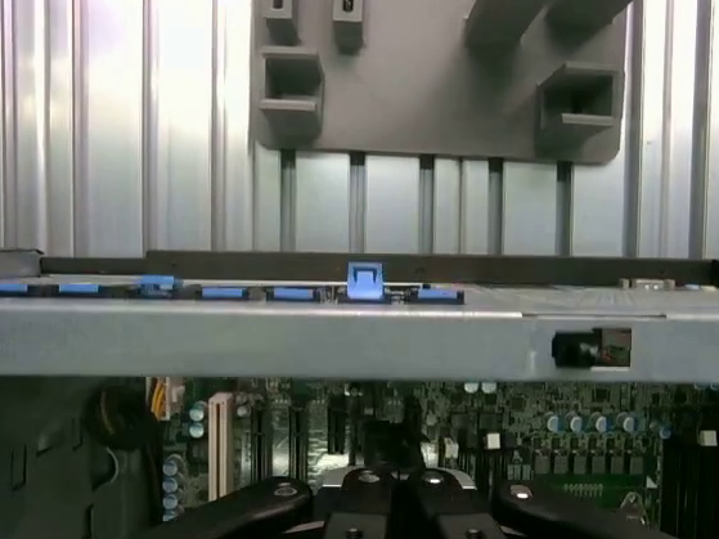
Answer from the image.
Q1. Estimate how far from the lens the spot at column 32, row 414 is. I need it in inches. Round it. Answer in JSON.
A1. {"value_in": 7}

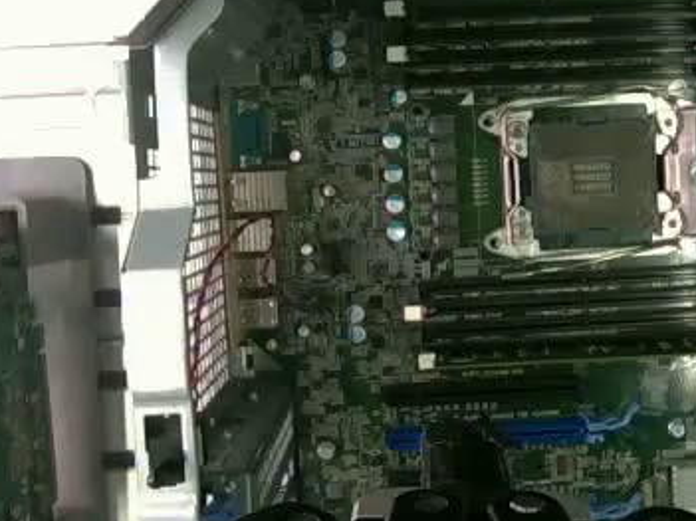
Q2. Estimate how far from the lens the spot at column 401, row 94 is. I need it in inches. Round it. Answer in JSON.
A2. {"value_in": 14}

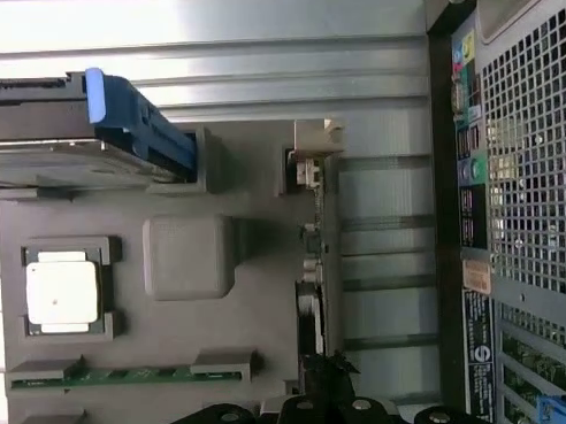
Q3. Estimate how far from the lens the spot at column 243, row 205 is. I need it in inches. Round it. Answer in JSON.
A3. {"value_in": 12}

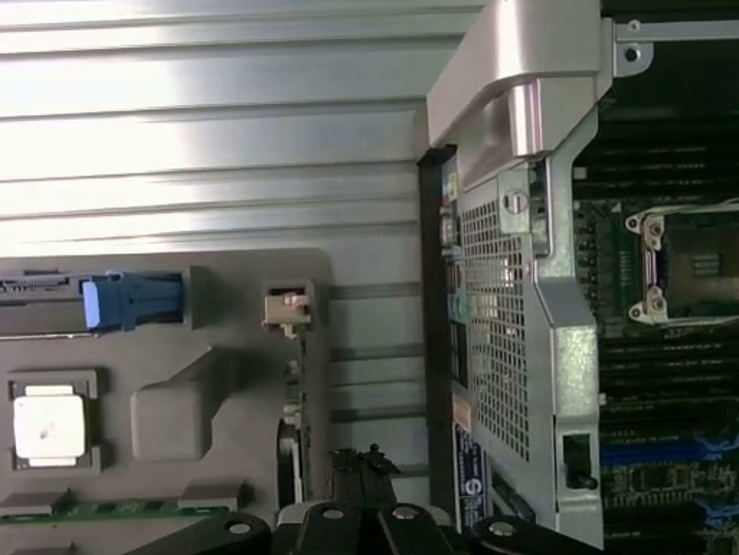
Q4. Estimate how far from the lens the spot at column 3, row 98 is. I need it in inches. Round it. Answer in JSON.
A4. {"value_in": 14}

